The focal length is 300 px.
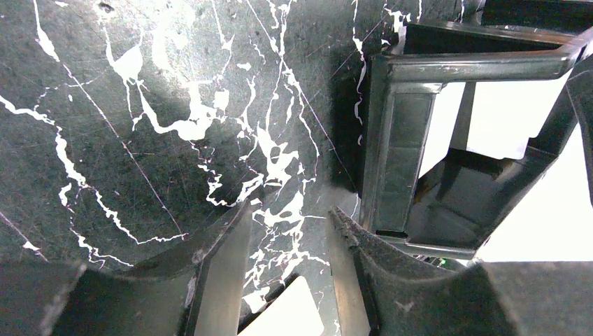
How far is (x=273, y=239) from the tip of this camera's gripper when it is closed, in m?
0.037

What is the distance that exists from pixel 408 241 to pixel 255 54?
131 mm

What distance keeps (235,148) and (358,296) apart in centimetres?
8.0

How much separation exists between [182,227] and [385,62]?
0.113 m

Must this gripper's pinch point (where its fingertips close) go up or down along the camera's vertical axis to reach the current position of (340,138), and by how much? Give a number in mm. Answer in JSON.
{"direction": "up", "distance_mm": 37}

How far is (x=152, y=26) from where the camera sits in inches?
3.55

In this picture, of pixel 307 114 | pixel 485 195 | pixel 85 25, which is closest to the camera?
pixel 85 25

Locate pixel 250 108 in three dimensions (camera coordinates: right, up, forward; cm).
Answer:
(-1.7, 2.6, 12.6)

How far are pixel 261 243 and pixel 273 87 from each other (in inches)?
3.47

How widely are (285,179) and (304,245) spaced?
2.47 inches

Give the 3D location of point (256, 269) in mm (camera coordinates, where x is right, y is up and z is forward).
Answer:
(-21, -58, 180)

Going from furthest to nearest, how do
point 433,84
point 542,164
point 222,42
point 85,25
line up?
1. point 542,164
2. point 433,84
3. point 222,42
4. point 85,25

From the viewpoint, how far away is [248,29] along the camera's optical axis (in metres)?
0.110

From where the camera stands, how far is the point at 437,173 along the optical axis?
22.1 centimetres

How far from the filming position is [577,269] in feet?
0.109

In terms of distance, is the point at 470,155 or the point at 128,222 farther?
the point at 470,155

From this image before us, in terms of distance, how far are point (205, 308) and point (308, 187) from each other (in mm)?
111

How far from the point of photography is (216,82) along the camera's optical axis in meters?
0.111

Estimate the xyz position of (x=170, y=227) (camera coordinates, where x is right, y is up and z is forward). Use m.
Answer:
(-0.051, -0.024, 0.127)

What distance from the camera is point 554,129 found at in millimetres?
223

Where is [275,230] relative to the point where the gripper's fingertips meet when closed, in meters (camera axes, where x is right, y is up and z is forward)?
(-0.007, -0.017, 0.025)

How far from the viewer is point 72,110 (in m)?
0.086

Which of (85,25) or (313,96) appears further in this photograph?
(313,96)

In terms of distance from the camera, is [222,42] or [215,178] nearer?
[222,42]

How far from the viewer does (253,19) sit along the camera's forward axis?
109 mm

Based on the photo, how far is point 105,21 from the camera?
82mm

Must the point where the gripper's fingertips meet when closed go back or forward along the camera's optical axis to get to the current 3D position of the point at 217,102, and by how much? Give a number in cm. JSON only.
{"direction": "back", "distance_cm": 3.4}
